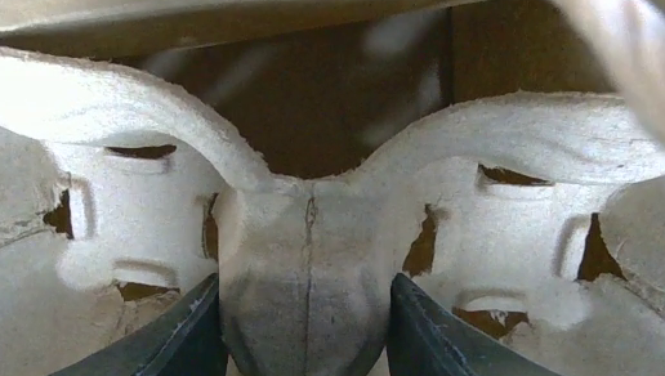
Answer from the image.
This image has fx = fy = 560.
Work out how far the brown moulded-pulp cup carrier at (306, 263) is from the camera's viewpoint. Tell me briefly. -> 11 cm.
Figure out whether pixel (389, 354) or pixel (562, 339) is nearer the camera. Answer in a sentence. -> Pixel (389, 354) is closest.
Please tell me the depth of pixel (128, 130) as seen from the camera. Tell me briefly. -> Close to 12 cm.
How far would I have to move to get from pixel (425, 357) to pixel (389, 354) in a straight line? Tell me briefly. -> Somewhere around 4 cm.
